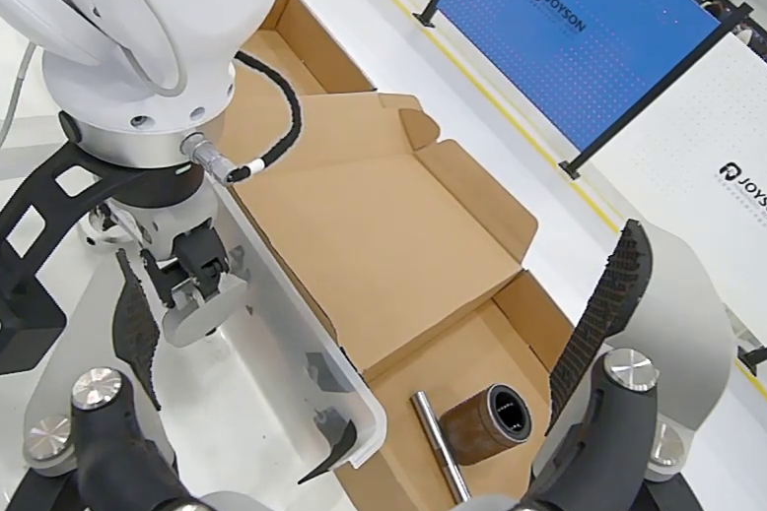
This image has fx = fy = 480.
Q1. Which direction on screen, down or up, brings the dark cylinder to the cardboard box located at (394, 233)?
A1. up

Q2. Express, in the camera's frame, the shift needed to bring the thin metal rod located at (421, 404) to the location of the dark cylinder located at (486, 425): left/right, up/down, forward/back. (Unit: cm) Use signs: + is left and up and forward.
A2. (-5.0, -0.2, -4.4)

